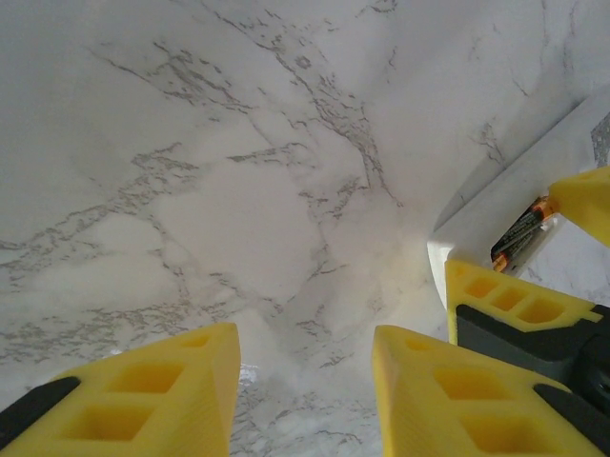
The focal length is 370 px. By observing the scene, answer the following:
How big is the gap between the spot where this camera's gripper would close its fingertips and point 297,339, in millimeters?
47

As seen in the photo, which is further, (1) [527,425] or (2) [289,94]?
(2) [289,94]

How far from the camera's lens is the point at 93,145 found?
3.72 inches

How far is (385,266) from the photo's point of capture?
0.526ft

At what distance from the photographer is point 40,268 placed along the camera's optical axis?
92mm

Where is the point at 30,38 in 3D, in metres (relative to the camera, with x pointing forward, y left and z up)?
(0.085, 0.062, 0.043)

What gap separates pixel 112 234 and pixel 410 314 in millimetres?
132

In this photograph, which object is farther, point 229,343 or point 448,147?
point 448,147

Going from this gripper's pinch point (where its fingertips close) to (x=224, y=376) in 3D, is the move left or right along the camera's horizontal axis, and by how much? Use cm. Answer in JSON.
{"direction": "left", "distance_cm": 1.8}

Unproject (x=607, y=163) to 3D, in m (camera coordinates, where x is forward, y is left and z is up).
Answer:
(0.233, -0.192, 0.040)

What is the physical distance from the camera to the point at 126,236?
0.10 meters

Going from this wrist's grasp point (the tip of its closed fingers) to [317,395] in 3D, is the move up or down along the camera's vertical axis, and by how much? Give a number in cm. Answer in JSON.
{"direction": "down", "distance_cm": 3.9}

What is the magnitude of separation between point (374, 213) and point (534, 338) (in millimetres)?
70

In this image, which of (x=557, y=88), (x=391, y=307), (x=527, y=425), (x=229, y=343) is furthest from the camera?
(x=557, y=88)

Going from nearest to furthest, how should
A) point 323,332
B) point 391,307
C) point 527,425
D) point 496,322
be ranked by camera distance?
point 527,425 < point 496,322 < point 323,332 < point 391,307

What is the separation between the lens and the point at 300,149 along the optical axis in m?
0.13

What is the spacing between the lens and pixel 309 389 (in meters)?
0.15

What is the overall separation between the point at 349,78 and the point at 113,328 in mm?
113

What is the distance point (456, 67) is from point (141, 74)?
134mm

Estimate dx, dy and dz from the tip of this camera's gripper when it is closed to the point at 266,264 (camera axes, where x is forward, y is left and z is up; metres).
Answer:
(0.033, 0.014, 0.017)

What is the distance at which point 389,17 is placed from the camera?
0.14 meters

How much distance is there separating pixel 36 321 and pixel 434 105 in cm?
16.1

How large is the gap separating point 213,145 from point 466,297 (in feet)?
0.33

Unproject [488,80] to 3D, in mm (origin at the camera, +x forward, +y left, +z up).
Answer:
(180, -90, 71)

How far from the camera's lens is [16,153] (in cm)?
8.6

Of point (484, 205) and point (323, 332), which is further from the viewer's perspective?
point (484, 205)

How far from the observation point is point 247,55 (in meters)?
0.11
